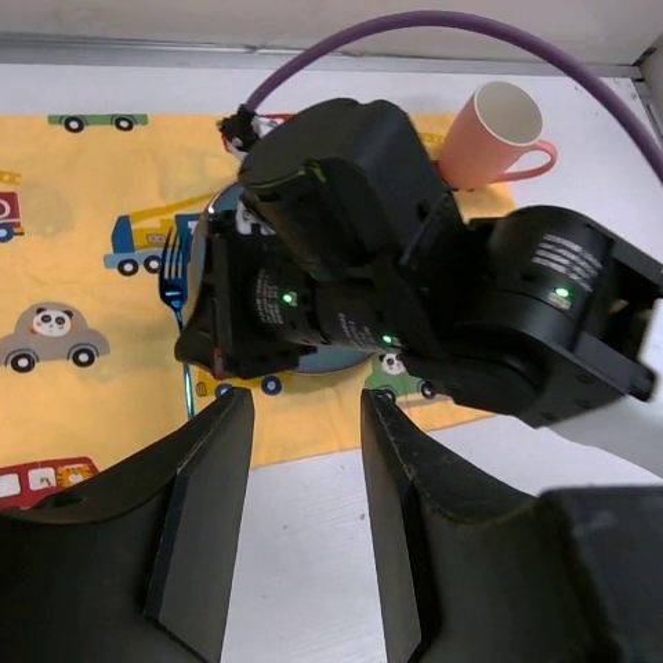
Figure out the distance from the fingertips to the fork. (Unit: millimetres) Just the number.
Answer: 383
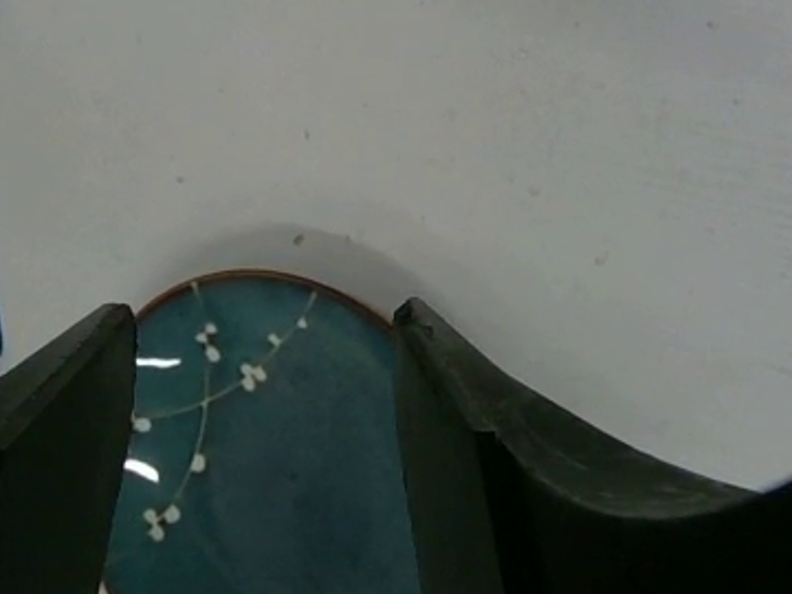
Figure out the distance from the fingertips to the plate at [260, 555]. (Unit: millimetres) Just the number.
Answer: 284
